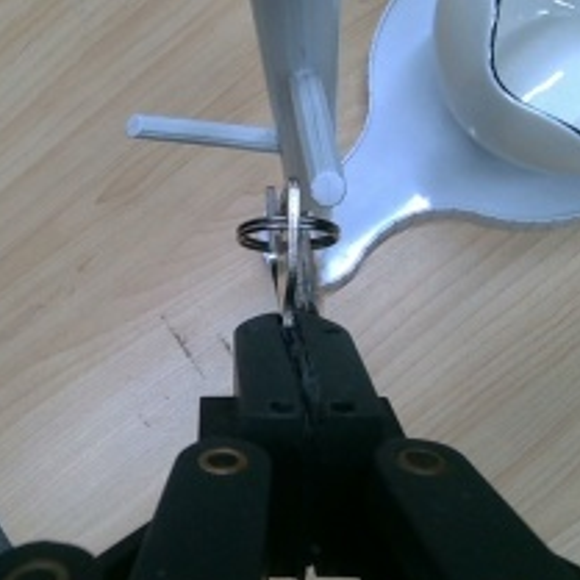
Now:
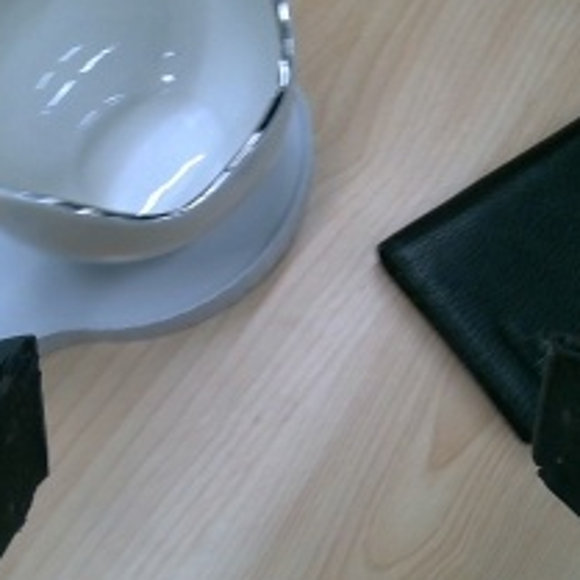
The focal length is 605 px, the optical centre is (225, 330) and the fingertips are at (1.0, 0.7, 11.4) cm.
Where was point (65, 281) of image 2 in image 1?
[460, 164]
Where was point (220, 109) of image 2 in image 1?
out of view
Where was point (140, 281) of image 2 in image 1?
[520, 184]
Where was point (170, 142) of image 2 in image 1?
out of view
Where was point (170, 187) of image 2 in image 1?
out of view
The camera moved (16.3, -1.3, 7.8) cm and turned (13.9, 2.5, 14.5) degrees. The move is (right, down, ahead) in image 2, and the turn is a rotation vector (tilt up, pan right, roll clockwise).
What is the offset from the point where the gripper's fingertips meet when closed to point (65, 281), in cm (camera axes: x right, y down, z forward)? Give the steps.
Match in image 1: (460, 164)
Lens distortion: small
Corrected for the turn = (460, 164) rotated by (-13.9, -2.5, -14.5) degrees = (392, 268)
Shift in x = 392 - 65 = 327 px
Pixels from centre = 392 - 225 = 167 px
Depth = (focal length · move right - pixels from centre · move ahead) / shift = (605 · 16.3 - 167 · 7.8) / 327 = (9861.5 - 1302.6) / 327 = 8558.9 / 327 = 26.2 cm
Right of the camera = (x - centre x) · depth / focal length = (65 - 225) · 26.2 / 605 = -6.9 cm
Down from the camera = (y - centre y) · depth / focal length = (281 - 330) · 26.2 / 605 = -2.1 cm
From the fingertips = (right, down, depth) - fingertips = (-6.9, -2.1, 26.2) - (1.0, 0.7, 11.4) = (-7.9, -2.8, 14.8) cm
Would the fingertips close on that exact spot? no
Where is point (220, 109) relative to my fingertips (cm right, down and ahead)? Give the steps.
Match in image 1: out of view, so can't triangulate
Depth ≈ 26.6 cm
Right of the camera = (x - centre x) · depth / focal length = (220 - 225) · 26.6 / 605 = -0.2 cm
Down from the camera = (y - centre y) · depth / focal length = (109 - 330) · 26.6 / 605 = -9.7 cm
From the fingertips = (right, down, depth) - fingertips = (-0.2, -9.7, 26.6) - (1.0, 0.7, 11.4) = (-1.2, -10.4, 15.2) cm
Would the fingertips close on that exact spot? no
